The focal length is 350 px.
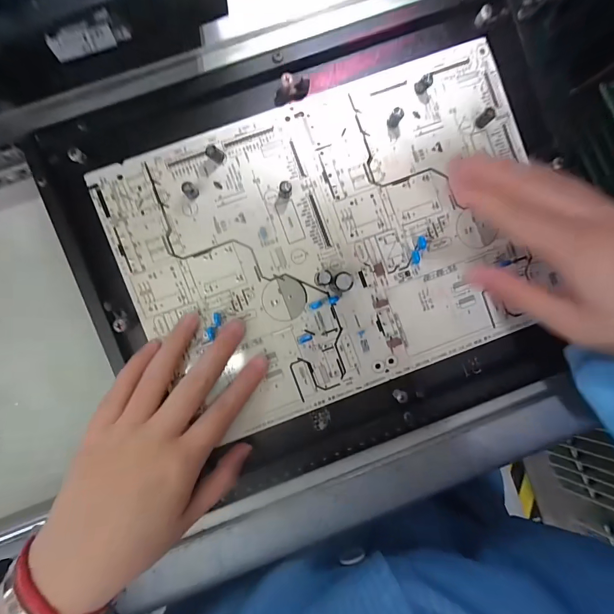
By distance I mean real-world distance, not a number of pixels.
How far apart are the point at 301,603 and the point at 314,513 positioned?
0.156ft

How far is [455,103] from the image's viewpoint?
247mm

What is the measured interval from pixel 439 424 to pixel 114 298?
23.5 centimetres

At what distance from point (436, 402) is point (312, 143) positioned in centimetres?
19.9

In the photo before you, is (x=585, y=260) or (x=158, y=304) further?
(x=158, y=304)

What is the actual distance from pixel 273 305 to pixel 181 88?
0.16 m

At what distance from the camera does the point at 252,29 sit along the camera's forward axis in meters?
0.23

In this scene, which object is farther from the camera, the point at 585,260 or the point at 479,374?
the point at 479,374

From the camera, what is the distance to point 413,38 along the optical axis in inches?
9.61

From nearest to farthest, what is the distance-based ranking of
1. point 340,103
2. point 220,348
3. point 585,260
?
point 585,260 → point 220,348 → point 340,103

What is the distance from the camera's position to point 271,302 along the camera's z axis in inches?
9.24

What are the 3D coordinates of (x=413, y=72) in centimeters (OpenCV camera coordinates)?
(7.2, -15.9, 24.4)

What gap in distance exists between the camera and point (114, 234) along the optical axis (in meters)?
0.23

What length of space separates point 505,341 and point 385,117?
0.577 ft

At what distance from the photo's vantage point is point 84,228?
0.716ft

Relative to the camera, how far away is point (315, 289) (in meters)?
0.24

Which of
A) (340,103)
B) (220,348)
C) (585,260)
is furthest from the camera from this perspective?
(340,103)

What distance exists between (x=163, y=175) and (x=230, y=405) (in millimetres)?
156

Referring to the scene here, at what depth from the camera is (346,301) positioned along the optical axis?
23.9cm

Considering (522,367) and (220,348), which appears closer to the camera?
(220,348)

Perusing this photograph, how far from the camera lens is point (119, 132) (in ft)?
0.75

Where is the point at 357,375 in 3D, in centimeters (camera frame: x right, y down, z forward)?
(3.4, 4.8, 23.9)

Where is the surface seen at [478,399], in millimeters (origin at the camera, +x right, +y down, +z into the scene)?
(122, 66, 249)
